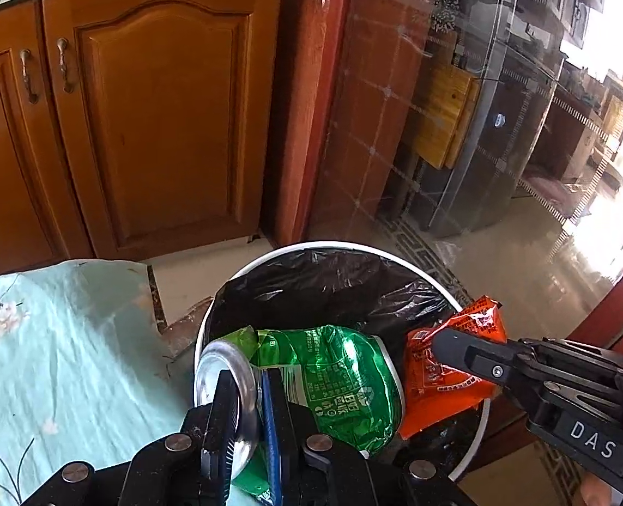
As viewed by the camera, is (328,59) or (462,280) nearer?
(462,280)

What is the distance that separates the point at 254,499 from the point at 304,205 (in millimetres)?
698

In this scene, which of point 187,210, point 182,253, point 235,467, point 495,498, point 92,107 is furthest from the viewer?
point 182,253

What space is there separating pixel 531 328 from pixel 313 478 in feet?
1.317

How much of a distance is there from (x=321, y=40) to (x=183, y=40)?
0.270 m

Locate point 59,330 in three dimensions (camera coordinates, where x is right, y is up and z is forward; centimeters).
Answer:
(-18.3, -5.3, 19.2)

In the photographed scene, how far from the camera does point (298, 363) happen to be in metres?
0.130

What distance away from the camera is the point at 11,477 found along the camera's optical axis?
10.7 centimetres

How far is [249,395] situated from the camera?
3.95 inches

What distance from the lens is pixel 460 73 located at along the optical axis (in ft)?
2.592

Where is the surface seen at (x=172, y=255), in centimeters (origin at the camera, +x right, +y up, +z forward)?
(-39.9, -0.1, 91.5)

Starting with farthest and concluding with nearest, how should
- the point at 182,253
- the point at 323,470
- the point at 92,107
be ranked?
the point at 182,253
the point at 92,107
the point at 323,470

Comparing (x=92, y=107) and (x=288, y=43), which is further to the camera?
(x=288, y=43)

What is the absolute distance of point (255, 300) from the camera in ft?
0.752

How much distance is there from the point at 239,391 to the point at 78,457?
0.454 feet

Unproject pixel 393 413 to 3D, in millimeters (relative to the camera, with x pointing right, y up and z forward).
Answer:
(35, -62, 120)

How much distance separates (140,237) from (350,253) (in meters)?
0.678

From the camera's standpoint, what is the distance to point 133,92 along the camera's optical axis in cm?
52.9

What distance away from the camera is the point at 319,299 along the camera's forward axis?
0.256 m

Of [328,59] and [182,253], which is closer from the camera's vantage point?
[328,59]

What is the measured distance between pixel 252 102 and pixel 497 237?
21.79 inches

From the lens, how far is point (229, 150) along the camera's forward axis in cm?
73.9

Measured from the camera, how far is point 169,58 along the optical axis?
525mm
